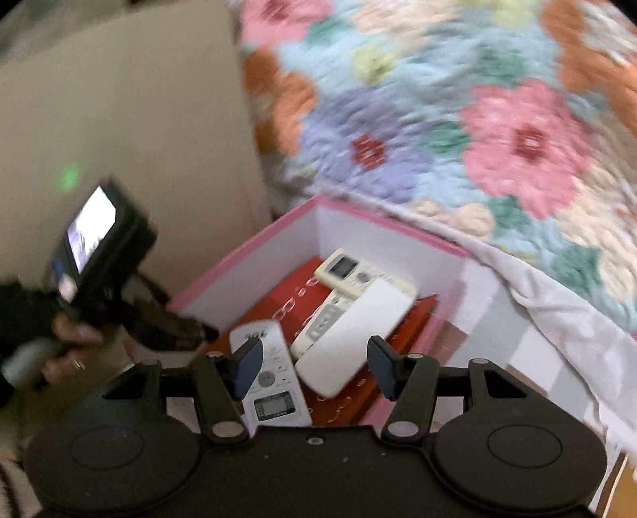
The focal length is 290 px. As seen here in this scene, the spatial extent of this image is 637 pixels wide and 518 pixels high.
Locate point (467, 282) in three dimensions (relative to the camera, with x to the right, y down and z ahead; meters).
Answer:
(0.192, 0.005, 0.340)

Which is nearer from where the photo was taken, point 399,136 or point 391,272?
point 399,136

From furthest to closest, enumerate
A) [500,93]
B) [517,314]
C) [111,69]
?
[517,314] → [500,93] → [111,69]

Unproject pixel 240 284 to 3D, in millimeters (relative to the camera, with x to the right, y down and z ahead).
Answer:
(-84, 7, 327)

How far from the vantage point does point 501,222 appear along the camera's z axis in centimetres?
27.7

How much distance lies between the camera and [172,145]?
25.8cm

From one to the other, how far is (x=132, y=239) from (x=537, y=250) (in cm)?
35.7

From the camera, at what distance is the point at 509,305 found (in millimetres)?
310

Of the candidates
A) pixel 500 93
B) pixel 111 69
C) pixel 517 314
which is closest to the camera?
pixel 111 69

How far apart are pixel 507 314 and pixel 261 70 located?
43.7cm

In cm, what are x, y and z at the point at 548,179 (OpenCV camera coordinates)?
(24.2, -10.3, 22.4)

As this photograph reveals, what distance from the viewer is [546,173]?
22.4cm

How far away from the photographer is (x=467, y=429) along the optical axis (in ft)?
0.174

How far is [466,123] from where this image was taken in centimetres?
26.7

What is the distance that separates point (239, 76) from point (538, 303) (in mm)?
410

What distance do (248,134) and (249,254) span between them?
0.142m

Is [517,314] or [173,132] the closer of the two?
[173,132]

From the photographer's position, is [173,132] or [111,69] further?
[173,132]

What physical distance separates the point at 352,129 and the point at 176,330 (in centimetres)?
28.8

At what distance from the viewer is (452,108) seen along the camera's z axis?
0.862ft

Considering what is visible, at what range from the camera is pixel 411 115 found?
28.6 cm

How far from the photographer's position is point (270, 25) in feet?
0.957

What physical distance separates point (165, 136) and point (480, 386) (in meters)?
0.316
